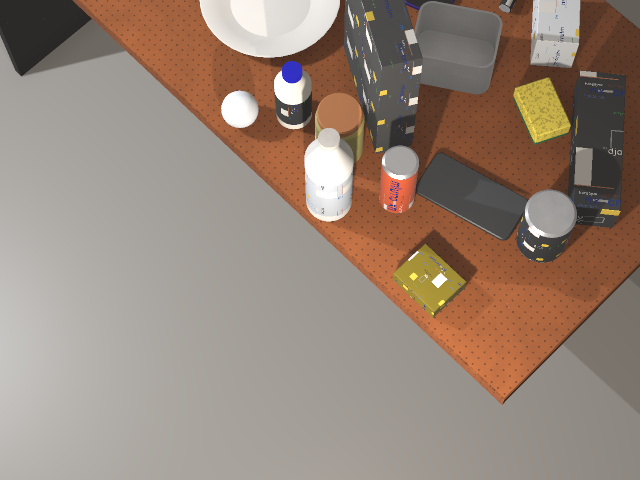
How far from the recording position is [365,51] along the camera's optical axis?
6.683 feet

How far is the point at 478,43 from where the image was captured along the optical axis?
2251 mm

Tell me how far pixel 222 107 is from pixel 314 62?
17.5 centimetres

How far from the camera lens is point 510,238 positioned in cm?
213.5

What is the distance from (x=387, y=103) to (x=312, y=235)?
2.974ft

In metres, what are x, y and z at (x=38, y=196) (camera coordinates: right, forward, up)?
(-0.580, 2.949, 0.090)

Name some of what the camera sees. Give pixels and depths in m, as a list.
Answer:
- box (597, 147): 2.116 m
- sponge (541, 110): 2.176 m

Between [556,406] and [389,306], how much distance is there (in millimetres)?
381

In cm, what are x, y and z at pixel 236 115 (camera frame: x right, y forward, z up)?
(-12.6, 215.8, 18.8)

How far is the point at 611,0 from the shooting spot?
3109 millimetres

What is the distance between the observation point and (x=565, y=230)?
6.630 ft

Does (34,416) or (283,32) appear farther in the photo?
(34,416)

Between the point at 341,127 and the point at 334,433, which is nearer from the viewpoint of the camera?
the point at 341,127

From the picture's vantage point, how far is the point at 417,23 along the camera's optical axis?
217.1 centimetres

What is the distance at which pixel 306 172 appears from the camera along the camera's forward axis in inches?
79.98

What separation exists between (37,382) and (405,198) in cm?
103.7

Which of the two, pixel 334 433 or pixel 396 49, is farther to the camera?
pixel 334 433

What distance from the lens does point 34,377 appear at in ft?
9.21
